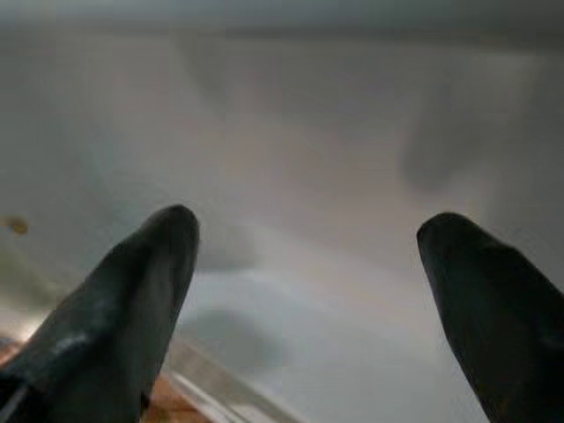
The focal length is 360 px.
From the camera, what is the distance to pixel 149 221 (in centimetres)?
9.1

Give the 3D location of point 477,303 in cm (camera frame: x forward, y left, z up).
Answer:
(7.1, -3.9, -1.9)

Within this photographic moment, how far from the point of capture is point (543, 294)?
6.2 centimetres

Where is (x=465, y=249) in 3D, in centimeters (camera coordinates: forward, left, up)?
(8.0, -4.1, -1.0)

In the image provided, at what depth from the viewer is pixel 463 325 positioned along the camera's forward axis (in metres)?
0.077

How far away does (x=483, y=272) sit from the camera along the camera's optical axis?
0.070 meters

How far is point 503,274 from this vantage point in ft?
0.221

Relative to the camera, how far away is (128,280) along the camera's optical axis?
0.062 m

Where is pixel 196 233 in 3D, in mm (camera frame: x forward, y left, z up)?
(103, 24, -8)

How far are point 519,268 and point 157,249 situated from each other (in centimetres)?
7.1

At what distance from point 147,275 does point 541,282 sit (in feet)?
0.236

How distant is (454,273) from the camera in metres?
0.080

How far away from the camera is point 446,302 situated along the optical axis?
0.280 ft

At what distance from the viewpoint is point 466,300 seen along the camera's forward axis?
75 mm
